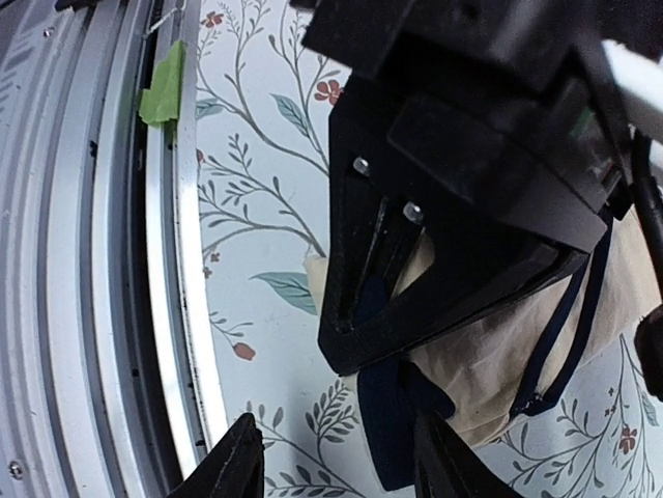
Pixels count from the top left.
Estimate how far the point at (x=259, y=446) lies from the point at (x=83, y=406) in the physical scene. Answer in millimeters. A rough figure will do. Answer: 89 millimeters
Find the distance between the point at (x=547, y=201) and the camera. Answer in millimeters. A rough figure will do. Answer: 42 millimeters
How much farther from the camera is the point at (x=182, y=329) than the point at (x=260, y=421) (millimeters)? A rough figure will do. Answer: 30 millimeters
